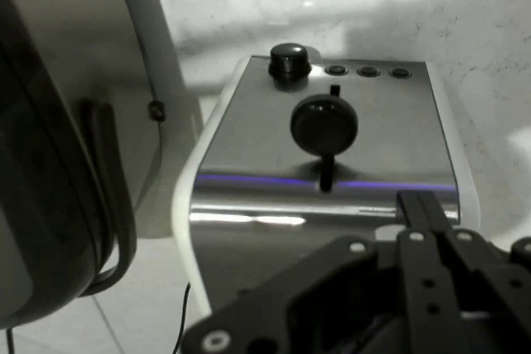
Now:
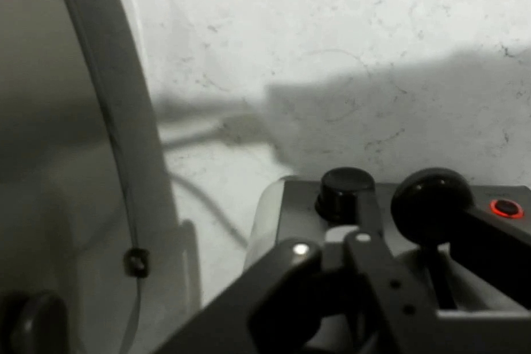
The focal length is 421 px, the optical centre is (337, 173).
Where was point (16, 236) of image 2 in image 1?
[83, 66]
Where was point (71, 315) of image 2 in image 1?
[116, 125]
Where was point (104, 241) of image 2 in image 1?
[133, 88]
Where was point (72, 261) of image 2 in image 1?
[114, 93]
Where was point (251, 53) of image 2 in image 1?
out of view
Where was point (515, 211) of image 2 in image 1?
[405, 75]
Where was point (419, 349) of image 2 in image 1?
on the gripper
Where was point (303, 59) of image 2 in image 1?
out of view
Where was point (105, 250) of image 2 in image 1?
[134, 94]
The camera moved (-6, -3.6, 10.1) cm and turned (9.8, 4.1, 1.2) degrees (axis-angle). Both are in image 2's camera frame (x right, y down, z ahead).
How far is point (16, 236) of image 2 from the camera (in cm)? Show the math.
Match in image 1: (83, 66)
Lens distortion: small
With the camera's turn undone = (83, 66) rotated by (-9.8, -4.1, -1.2) degrees = (46, 143)
Parallax in y = 143 - 236 = -93 px
Pixels from centre = 143 - 173 = -30 px
Depth = (focal length · move down - pixels from centre · move ahead) / parallax = (421 · (-3.6) - (-30) · 10.1) / (-93) = (-1515.6 - (-303)) / (-93) = -1212.6 / (-93) = 13.0 cm
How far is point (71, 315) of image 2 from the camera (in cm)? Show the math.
Match in image 1: (116, 125)
Lens distortion: small
With the camera's turn undone = (116, 125) rotated by (-9.8, -4.1, -1.2) degrees = (77, 202)
Parallax in y = 202 - 315 = -113 px
Pixels from centre = 202 - 173 = 29 px
Depth = (focal length · move down - pixels from centre · move ahead) / parallax = (421 · (-3.6) - 29 · 10.1) / (-113) = (-1515.6 - 292.9) / (-113) = -1808.5 / (-113) = 16.0 cm
